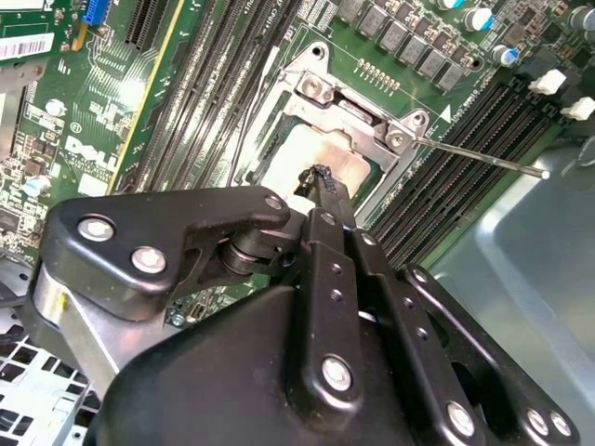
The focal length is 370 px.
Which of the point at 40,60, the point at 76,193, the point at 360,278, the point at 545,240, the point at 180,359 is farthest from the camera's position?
the point at 76,193

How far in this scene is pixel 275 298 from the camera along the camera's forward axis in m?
0.09

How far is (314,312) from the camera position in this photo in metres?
0.08

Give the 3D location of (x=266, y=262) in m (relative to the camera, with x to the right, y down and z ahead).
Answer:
(-0.010, 0.014, 0.118)

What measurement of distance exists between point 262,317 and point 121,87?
0.14m

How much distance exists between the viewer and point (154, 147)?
0.581 ft

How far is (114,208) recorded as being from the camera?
0.08m

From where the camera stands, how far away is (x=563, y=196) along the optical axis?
16.8cm

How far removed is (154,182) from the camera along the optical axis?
0.615 ft

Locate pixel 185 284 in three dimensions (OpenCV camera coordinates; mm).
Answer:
(-30, 17, 99)

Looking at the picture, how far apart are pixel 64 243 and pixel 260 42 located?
12.4 cm

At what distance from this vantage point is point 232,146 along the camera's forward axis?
179 mm

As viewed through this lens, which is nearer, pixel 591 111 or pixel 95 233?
pixel 95 233

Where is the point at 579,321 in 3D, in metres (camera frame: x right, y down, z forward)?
(0.105, 0.038, 0.135)

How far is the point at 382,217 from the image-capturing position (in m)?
0.20

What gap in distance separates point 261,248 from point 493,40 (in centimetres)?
13.5

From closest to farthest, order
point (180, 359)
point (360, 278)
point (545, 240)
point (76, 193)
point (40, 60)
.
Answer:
point (180, 359) < point (360, 278) < point (40, 60) < point (545, 240) < point (76, 193)

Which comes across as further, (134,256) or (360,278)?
(360,278)

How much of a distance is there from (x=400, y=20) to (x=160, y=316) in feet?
0.48

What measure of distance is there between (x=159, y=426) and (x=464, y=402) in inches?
2.23

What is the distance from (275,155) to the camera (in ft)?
0.58

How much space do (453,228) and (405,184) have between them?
0.129 feet

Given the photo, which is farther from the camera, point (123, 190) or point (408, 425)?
point (123, 190)
